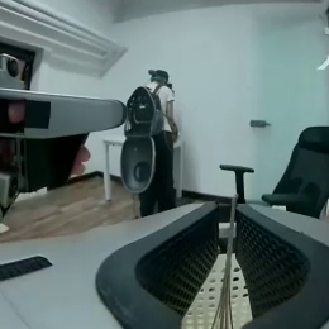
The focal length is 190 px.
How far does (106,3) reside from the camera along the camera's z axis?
237.8 centimetres

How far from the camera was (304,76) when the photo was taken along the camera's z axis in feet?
4.700

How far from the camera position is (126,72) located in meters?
2.599

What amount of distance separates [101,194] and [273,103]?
237.1 centimetres

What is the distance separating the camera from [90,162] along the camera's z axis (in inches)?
119.91

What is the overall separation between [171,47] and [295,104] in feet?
5.533

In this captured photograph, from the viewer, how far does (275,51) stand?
1520mm

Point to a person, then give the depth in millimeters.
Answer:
[165,95], 1678 millimeters

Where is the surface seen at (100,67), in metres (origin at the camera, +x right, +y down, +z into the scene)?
(-1.080, -1.438, 2.818)

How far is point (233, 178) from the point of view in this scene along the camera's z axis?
82.94 inches

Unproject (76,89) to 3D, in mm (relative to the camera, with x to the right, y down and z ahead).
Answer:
(-1296, -983, 2612)

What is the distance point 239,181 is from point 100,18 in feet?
9.791

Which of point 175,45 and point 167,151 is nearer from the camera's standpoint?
point 167,151

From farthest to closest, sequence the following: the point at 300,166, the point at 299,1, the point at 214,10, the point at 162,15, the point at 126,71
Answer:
the point at 126,71 → the point at 162,15 → the point at 214,10 → the point at 299,1 → the point at 300,166

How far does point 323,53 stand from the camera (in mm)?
1259

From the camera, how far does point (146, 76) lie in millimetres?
2428

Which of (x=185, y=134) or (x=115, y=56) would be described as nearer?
(x=185, y=134)

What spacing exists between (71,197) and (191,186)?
1.470m
